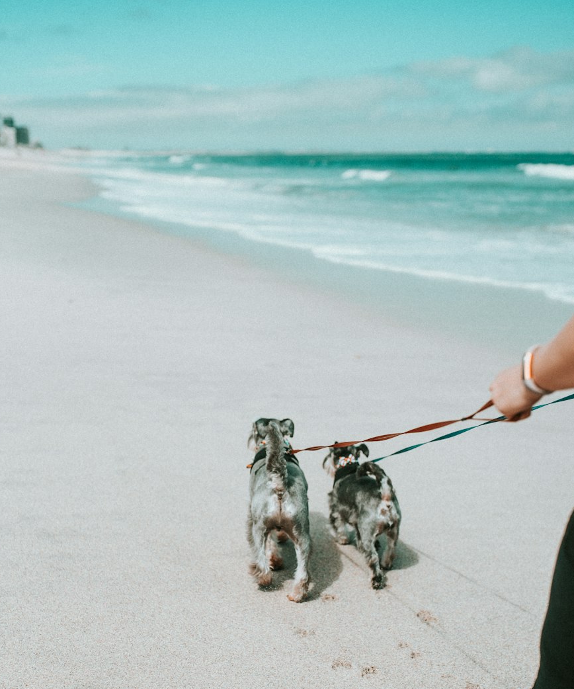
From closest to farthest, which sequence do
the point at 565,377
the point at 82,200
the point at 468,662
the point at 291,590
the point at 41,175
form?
the point at 565,377
the point at 468,662
the point at 291,590
the point at 82,200
the point at 41,175

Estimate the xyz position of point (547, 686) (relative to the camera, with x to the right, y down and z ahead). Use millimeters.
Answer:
(659, 864, 1562)

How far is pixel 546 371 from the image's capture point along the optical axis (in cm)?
142

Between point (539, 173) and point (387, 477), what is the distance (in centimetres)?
6004

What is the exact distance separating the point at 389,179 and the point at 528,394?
51.2m

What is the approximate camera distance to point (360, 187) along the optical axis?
39335 millimetres

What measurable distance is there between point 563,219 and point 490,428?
670 inches

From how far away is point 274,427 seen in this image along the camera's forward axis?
11.2 feet

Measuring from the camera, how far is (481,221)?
66.2 ft

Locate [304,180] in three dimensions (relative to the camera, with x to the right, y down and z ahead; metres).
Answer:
(1.26, -11.64, 45.56)

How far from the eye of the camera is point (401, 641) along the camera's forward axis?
2.97 metres

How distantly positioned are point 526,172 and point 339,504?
62897mm

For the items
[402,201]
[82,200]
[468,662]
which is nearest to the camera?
[468,662]

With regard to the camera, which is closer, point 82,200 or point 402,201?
point 82,200

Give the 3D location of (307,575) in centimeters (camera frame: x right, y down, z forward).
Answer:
(11, 121, 327)

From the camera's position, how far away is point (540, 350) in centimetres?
147

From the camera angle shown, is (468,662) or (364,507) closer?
(468,662)

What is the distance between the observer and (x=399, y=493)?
439 centimetres

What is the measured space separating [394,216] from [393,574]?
1955cm

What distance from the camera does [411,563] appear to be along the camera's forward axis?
3.62 m

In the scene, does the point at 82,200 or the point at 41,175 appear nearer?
the point at 82,200

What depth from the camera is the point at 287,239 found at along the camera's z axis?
16.1m

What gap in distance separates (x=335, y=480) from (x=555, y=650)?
2453 mm
